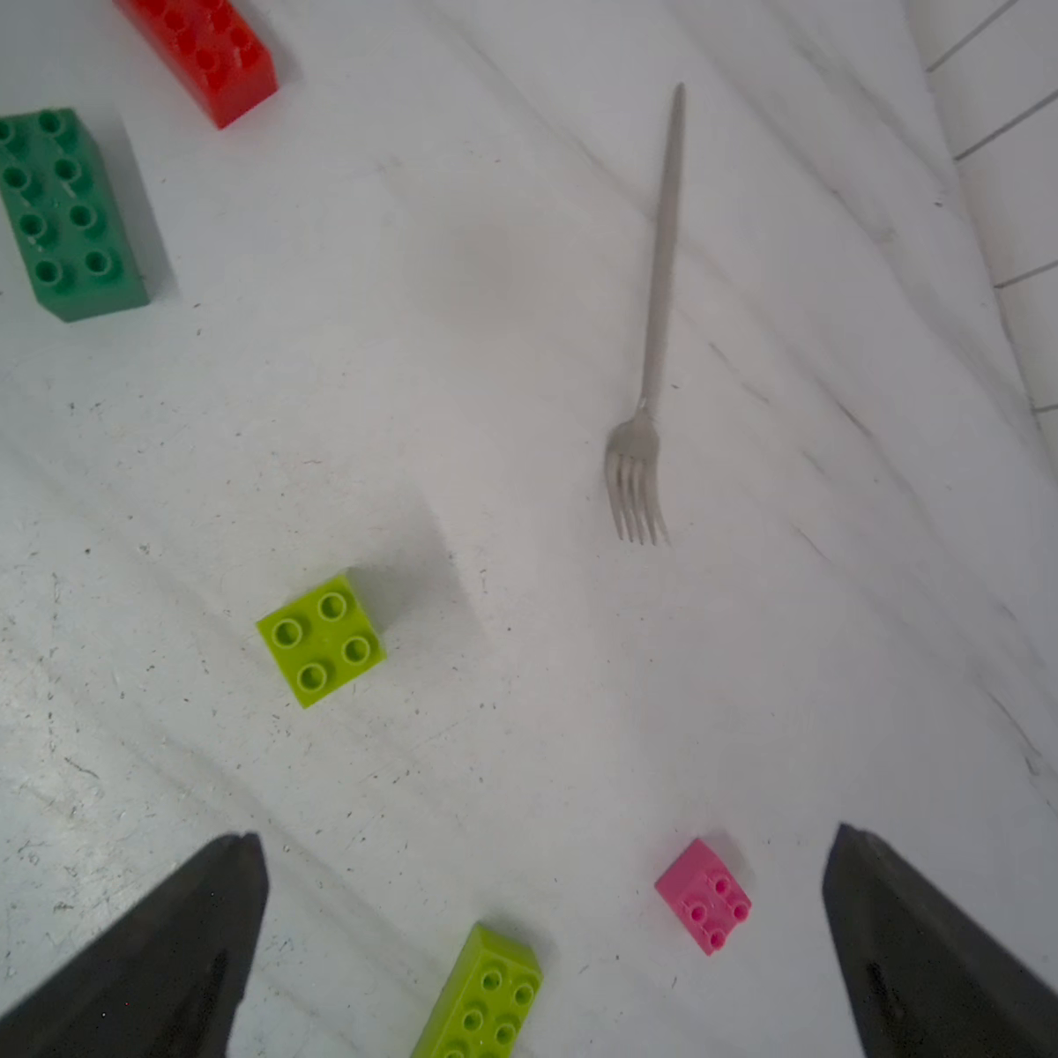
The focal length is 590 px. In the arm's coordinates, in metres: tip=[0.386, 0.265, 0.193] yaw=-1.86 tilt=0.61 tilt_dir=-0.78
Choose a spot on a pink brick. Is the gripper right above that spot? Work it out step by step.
Pink brick: at (705, 895)
Where the gripper would land: (419, 674)
Gap right in the picture ≈ 0.134 m
Gap up in the picture ≈ -0.098 m
Picture right, in the arm's axes = (cos(yaw), sin(yaw)) = (cos(-1.86), sin(-1.86)) = (-0.285, -0.958)
Picture up, in the arm's axes = (-sin(yaw), cos(yaw)) = (0.958, -0.285)
Move = gap right × picture right + gap up × picture up = 0.134 × (-0.285, -0.958) + (-0.098) × (0.958, -0.285) = (-0.132, -0.100) m
Goal = tip + move = (0.386, 0.265) + (-0.132, -0.100) = (0.254, 0.165) m
Distance to move = √((-0.132)² + (-0.100)²) = 0.166 m
Lined up (within 0.02 m)? 0.166 ≥ 0.02, so no
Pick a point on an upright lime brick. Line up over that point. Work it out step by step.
Upright lime brick: at (320, 639)
Where the gripper would land: (419, 674)
Gap right in the picture ≈ -0.040 m
Gap up in the picture ≈ 0.020 m
Picture right, in the arm's axes = (cos(yaw), sin(yaw)) = (cos(-1.86), sin(-1.86)) = (-0.285, -0.958)
Picture up, in the arm's axes = (-sin(yaw), cos(yaw)) = (0.958, -0.285)
Move = gap right × picture right + gap up × picture up = -0.040 × (-0.285, -0.958) + 0.020 × (0.958, -0.285) = (0.031, 0.033) m
Goal = tip + move = (0.386, 0.265) + (0.031, 0.033) = (0.417, 0.298) m
Distance to move = √(0.031² + 0.033²) = 0.045 m
Lined up to begin with (within 0.02 m)? 0.045 ≥ 0.02, so no
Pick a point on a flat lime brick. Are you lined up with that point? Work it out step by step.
Flat lime brick: at (480, 995)
Where the gripper would land: (419, 674)
Gap right in the picture ≈ 0.028 m
Gap up in the picture ≈ -0.124 m
Picture right, in the arm's axes = (cos(yaw), sin(yaw)) = (cos(-1.86), sin(-1.86)) = (-0.285, -0.958)
Picture up, in the arm's axes = (-sin(yaw), cos(yaw)) = (0.958, -0.285)
Move = gap right × picture right + gap up × picture up = 0.028 × (-0.285, -0.958) + (-0.124) × (0.958, -0.285) = (-0.127, 0.009) m
Goal = tip + move = (0.386, 0.265) + (-0.127, 0.009) = (0.259, 0.274) m
Distance to move = √((-0.127)² + 0.009²) = 0.127 m
Lined up (within 0.02 m)? 0.127 ≥ 0.02, so no
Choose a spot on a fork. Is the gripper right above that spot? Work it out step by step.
Fork: at (661, 266)
Where the gripper would land: (419, 674)
Gap right in the picture ≈ 0.115 m
Gap up in the picture ≈ 0.189 m
Picture right, in the arm's axes = (cos(yaw), sin(yaw)) = (cos(-1.86), sin(-1.86)) = (-0.285, -0.958)
Picture up, in the arm's axes = (-sin(yaw), cos(yaw)) = (0.958, -0.285)
Move = gap right × picture right + gap up × picture up = 0.115 × (-0.285, -0.958) + 0.189 × (0.958, -0.285) = (0.148, -0.164) m
Goal = tip + move = (0.386, 0.265) + (0.148, -0.164) = (0.534, 0.101) m
Distance to move = √(0.148² + (-0.164)²) = 0.221 m
Lined up (within 0.02 m)? 0.221 ≥ 0.02, so no
